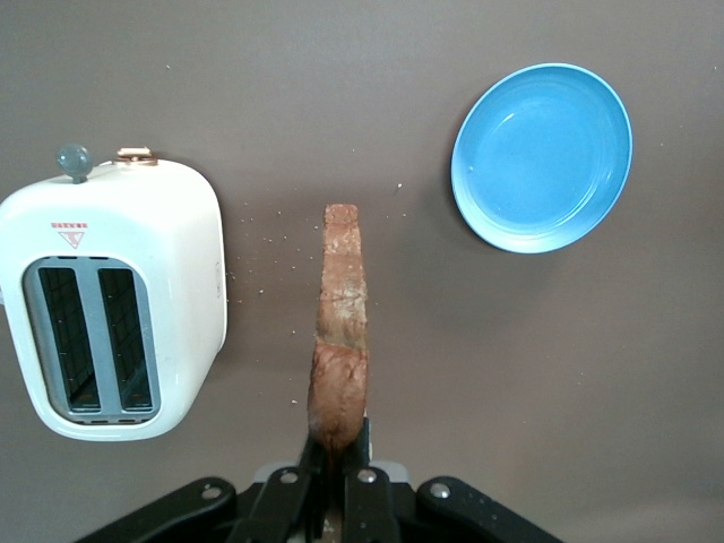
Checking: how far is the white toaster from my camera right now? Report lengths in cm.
34 centimetres
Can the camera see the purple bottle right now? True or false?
false
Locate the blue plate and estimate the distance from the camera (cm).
<543, 157>, 48 centimetres
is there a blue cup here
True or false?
false
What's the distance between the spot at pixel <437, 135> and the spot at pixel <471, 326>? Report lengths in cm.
24 centimetres
